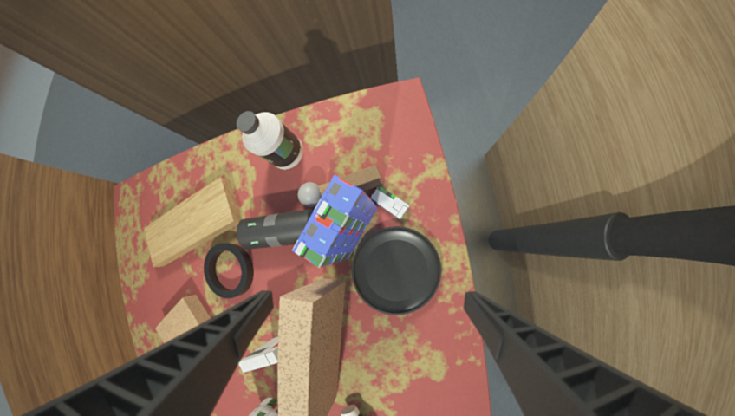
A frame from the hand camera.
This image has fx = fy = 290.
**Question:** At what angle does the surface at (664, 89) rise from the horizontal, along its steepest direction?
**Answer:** 90 degrees

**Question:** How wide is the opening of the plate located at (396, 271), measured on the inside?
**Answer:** 13.4 centimetres

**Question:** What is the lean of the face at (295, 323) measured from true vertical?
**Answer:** 90 degrees

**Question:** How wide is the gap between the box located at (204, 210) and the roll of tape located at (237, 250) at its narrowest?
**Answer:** 2.1 centimetres

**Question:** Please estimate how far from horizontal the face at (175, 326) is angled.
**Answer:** 0 degrees

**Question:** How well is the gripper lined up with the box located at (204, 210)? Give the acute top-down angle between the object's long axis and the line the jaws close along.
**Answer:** 24 degrees

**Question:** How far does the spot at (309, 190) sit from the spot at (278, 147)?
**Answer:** 8.2 centimetres

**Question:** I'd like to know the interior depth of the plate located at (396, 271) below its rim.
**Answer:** 1.1 centimetres

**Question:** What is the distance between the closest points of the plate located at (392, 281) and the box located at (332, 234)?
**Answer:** 0.5 centimetres

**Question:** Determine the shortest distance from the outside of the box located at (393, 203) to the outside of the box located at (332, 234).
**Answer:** 0.5 centimetres

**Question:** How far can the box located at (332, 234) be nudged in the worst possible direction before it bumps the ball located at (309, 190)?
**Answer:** 4.9 centimetres

